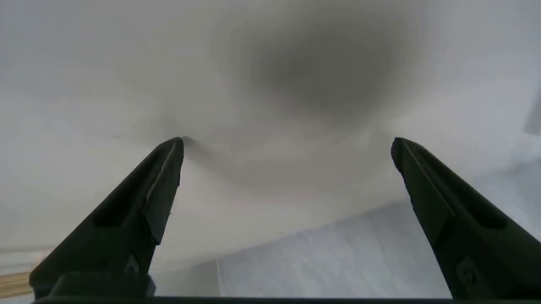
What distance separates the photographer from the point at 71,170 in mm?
152
